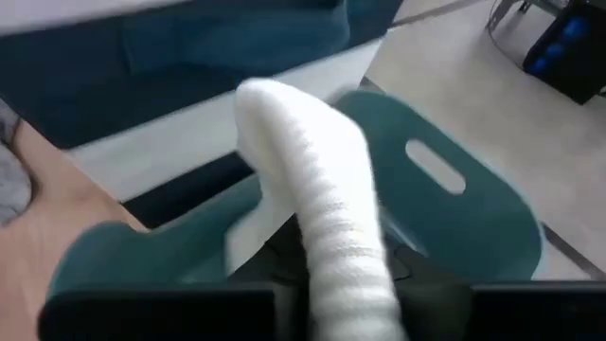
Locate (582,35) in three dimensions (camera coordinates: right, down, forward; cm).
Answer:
(170.3, -80.7, 185.2)

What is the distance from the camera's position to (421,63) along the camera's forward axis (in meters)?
2.05

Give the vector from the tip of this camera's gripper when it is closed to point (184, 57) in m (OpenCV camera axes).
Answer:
(-0.064, -0.070, 0.031)

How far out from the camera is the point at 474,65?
2126mm

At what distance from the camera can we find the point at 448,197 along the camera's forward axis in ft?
0.85

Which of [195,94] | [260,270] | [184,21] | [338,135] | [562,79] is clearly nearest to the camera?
[260,270]

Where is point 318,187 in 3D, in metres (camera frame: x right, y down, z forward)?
(0.004, 0.004, 0.078)

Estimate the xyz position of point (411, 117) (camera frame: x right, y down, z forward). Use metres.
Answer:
(0.095, -0.044, 0.265)

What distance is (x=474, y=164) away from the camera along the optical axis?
0.23m

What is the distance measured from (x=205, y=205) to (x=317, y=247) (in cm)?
18.1

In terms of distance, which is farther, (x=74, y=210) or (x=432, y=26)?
(x=432, y=26)

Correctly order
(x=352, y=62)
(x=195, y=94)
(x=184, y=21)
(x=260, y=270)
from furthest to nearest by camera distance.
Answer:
(x=352, y=62)
(x=195, y=94)
(x=184, y=21)
(x=260, y=270)

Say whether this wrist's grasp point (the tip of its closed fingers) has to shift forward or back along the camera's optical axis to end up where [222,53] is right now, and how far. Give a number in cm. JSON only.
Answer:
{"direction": "forward", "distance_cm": 3.1}

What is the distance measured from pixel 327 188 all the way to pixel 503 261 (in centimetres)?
21.5

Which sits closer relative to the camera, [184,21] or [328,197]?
[328,197]

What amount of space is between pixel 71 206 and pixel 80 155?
18.3 cm

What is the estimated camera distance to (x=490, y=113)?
6.099 ft

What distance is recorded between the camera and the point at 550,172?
1.65 meters

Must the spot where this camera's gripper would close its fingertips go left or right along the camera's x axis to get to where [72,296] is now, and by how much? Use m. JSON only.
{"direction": "left", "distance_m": 0.037}

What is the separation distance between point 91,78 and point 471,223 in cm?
27.0

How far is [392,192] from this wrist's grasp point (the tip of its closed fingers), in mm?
213

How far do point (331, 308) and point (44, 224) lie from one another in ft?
1.08

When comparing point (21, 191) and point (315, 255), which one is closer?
point (315, 255)

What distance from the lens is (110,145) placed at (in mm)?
161

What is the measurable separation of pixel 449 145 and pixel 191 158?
7.83 inches

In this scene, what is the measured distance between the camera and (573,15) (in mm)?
1856

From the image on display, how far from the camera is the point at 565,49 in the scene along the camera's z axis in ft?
6.36
